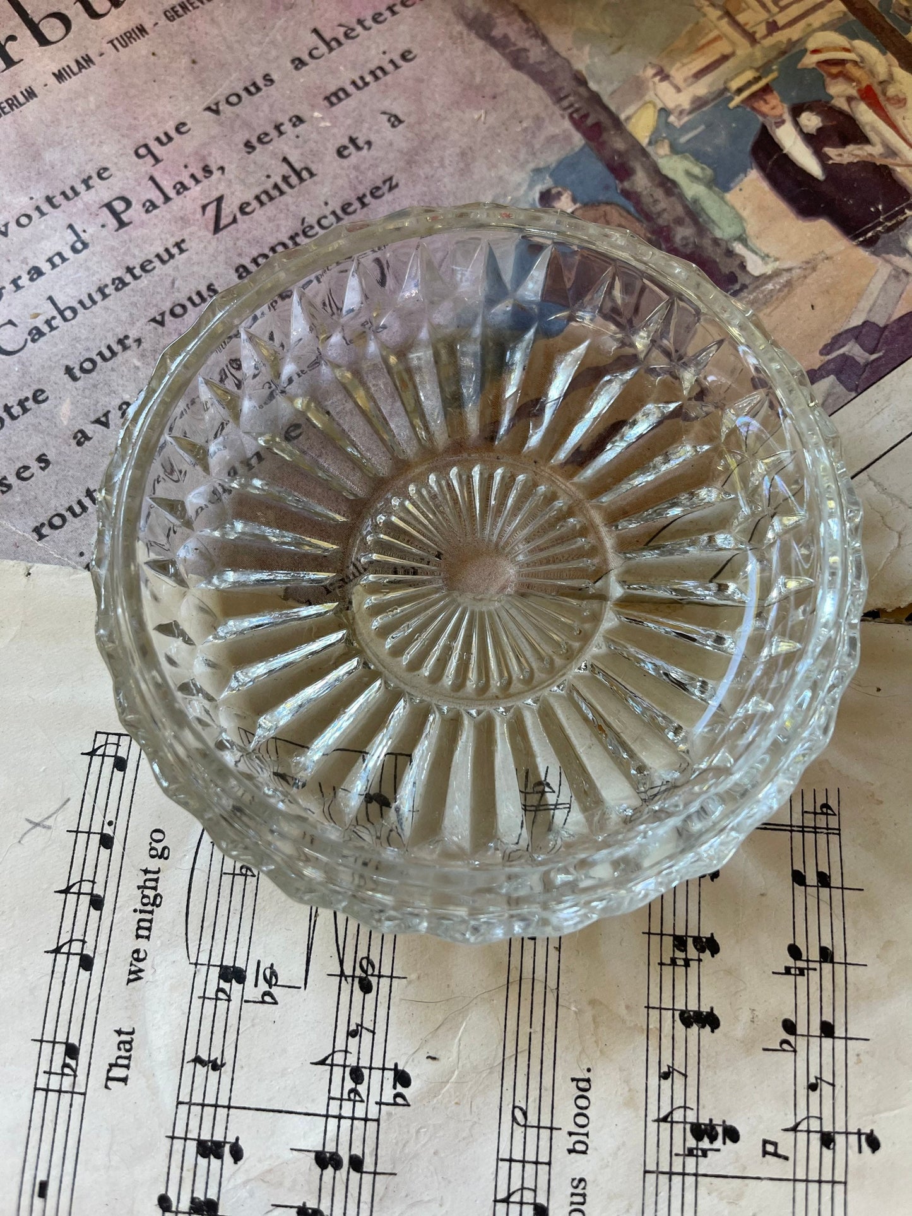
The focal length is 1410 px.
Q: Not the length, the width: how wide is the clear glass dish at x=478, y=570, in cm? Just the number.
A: 9.4
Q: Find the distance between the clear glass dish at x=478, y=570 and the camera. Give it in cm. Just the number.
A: 18.6
